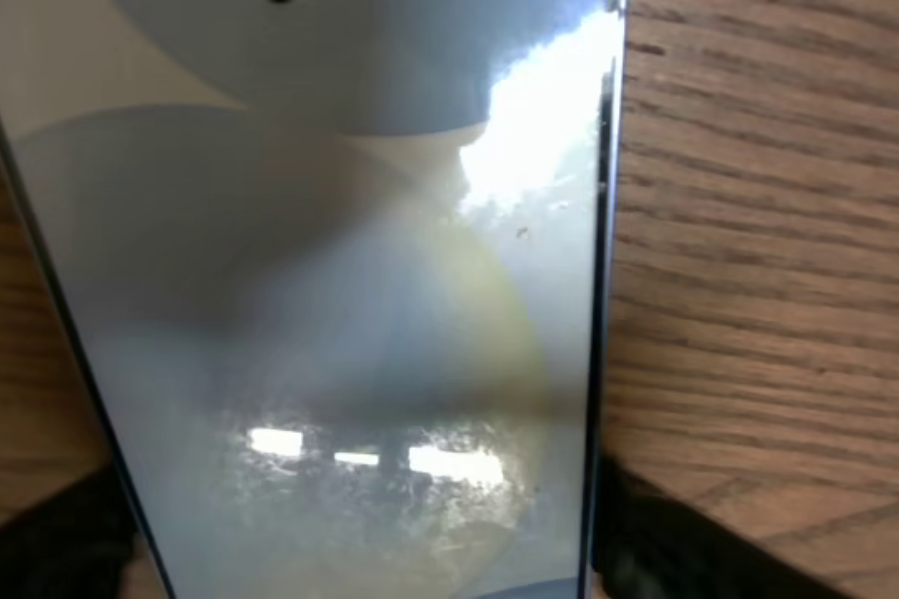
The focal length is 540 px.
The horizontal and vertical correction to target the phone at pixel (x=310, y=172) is 0.6 centimetres left and 5.7 centimetres up.
